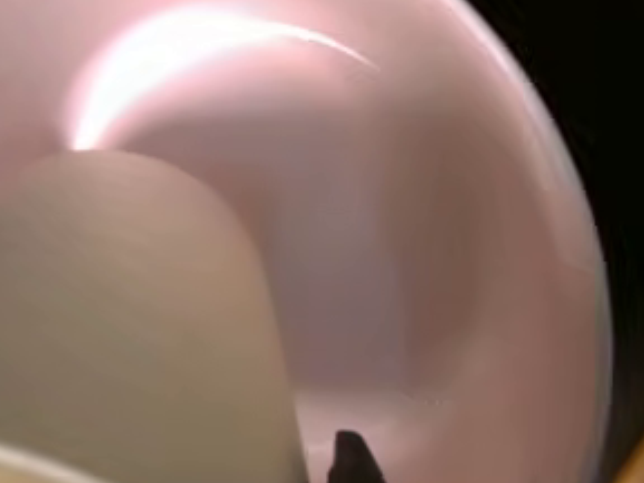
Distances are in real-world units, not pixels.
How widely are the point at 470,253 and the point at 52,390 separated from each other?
7.9 cm

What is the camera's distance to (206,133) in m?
0.137

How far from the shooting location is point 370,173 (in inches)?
5.11

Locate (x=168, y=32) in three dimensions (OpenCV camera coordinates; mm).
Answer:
(-28, -38, 131)

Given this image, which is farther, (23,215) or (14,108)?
(14,108)

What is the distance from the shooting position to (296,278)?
0.139 meters

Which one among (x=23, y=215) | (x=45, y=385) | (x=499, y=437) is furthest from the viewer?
(x=499, y=437)

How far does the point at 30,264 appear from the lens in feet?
0.271

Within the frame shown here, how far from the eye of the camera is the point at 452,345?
0.131 metres

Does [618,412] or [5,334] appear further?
[618,412]

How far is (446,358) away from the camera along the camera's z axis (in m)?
0.133

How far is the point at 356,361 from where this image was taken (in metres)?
0.139

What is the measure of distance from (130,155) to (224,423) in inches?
2.62

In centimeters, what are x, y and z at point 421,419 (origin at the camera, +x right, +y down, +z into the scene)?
(1.8, 3.3, 13.5)

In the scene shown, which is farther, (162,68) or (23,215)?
(162,68)

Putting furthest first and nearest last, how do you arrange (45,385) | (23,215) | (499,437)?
(499,437) > (23,215) > (45,385)

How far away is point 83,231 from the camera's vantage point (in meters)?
0.094

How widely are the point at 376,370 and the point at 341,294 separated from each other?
16mm

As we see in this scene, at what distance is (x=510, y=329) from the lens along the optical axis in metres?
0.122

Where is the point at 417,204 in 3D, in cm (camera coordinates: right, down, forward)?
(1.7, -0.6, 12.8)

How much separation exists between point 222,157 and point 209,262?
35 millimetres

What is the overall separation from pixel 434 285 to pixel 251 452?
2.41 inches
